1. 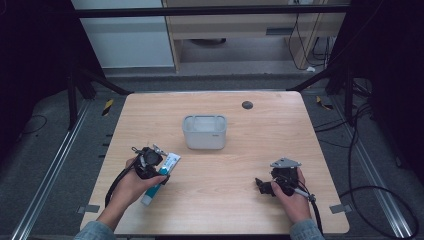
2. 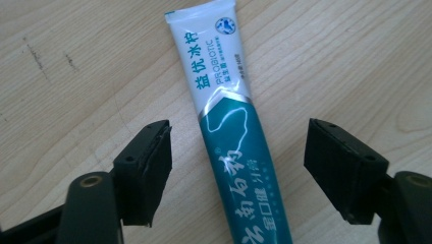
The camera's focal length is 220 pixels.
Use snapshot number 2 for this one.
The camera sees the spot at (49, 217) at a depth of 6.2 cm.
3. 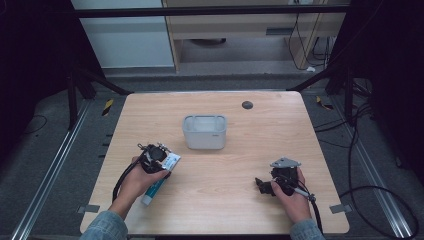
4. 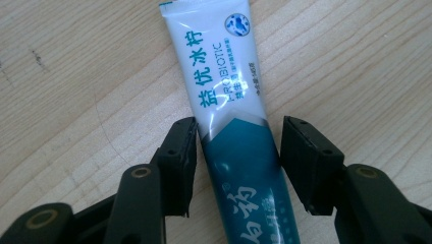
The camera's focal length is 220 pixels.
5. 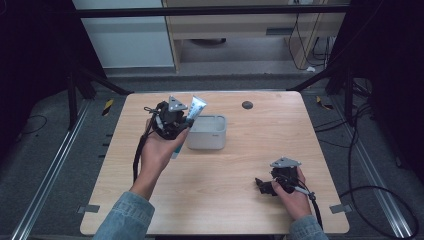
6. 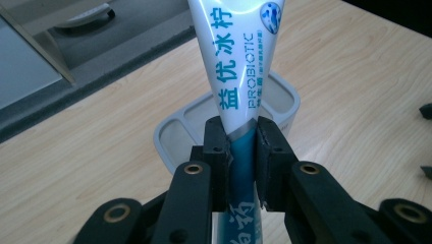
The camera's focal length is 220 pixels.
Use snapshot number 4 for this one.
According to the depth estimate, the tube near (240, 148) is 8.6 cm from the camera.
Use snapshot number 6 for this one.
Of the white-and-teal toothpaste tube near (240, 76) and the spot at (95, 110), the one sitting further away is the spot at (95, 110).
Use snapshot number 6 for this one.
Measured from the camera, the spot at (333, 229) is 4.8 cm away.
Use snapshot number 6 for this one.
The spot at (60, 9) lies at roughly 110.1 cm from the camera.
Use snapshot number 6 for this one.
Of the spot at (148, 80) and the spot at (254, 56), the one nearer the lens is the spot at (254, 56).
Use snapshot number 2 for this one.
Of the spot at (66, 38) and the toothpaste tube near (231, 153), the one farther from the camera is the spot at (66, 38).
